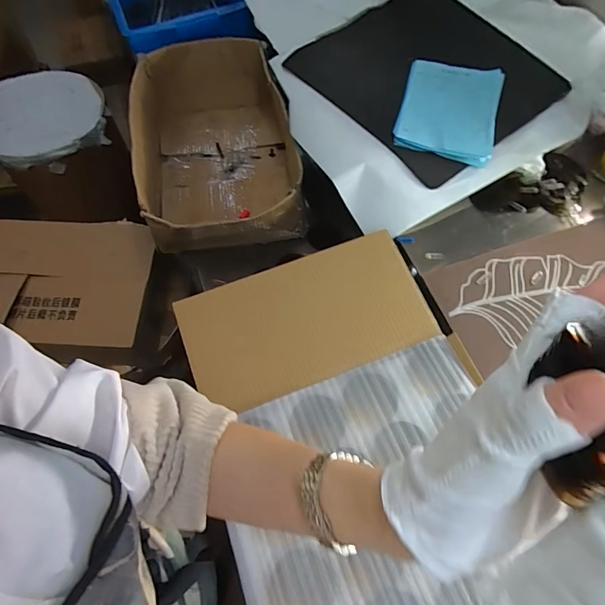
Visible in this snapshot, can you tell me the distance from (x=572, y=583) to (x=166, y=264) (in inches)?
35.76

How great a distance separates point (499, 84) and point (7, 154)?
123.3cm

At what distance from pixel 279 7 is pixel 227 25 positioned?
5.37 inches

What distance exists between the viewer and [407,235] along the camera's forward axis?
56.5 cm

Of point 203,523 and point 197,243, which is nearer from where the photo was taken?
point 203,523

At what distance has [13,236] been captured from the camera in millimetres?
883

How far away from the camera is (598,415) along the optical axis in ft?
0.408

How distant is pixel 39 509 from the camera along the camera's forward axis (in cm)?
20.1

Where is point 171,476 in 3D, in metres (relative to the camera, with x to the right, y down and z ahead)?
(-0.095, 0.127, 0.280)

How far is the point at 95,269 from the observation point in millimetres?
838

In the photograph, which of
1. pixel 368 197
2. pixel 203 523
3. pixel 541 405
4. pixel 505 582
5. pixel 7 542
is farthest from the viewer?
pixel 368 197

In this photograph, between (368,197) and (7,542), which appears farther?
(368,197)

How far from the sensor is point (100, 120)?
1125mm

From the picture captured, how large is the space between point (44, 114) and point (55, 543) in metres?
1.330

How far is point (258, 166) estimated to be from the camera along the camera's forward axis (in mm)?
793

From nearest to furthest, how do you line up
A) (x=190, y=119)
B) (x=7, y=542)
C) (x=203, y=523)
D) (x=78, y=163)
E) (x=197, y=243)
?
(x=7, y=542) → (x=203, y=523) → (x=197, y=243) → (x=190, y=119) → (x=78, y=163)

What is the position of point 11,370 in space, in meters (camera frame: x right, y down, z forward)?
(-0.171, 0.040, 0.226)

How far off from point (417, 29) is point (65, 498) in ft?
2.689

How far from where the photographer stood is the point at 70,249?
0.864 m

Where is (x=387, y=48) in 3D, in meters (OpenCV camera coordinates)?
(0.150, -0.445, 0.674)

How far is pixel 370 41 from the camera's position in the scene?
68.1 cm

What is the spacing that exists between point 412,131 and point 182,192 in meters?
0.446

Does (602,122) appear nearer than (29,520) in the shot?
No
